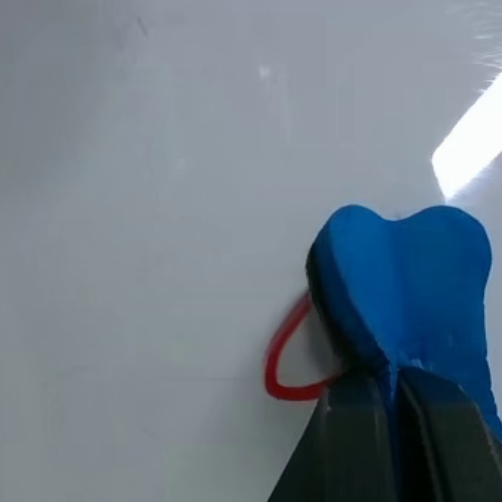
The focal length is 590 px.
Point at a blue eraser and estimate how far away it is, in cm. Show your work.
Location: (397, 287)
Opposite edges: (332, 331), (483, 319)
Size in the image = √((483 − 332)² + (331 − 319)²) = 151 px
Physical size ≈ 2.8 cm
Distance from the camera = focal length × physical size / size in the image = 590 × 2.8 / 151 = 10.9 cm
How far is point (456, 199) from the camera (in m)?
0.132
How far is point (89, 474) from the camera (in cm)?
11.0
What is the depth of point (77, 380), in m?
0.116
